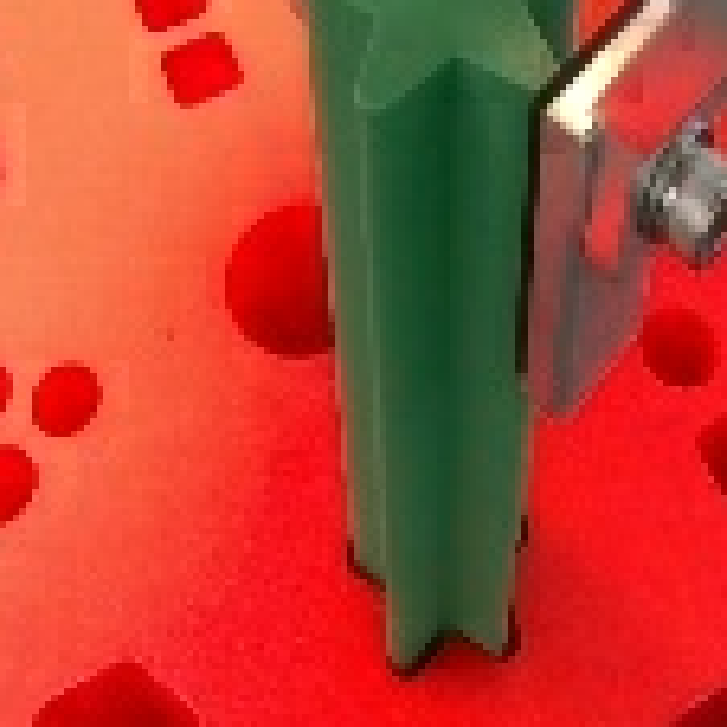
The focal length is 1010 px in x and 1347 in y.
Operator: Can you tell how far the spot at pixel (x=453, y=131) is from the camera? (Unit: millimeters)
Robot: About 124 millimeters.
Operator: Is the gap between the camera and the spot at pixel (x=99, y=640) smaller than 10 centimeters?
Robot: No
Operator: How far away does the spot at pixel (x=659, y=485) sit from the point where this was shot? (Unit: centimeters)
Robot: 21.1 centimeters from the camera.
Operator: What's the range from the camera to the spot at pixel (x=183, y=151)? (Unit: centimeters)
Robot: The spot at pixel (x=183, y=151) sits about 26.0 centimeters away.
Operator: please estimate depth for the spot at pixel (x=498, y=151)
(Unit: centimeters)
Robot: The depth is 12.1 centimeters.
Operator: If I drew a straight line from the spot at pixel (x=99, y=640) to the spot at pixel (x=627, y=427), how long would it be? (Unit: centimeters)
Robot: 11.6 centimeters
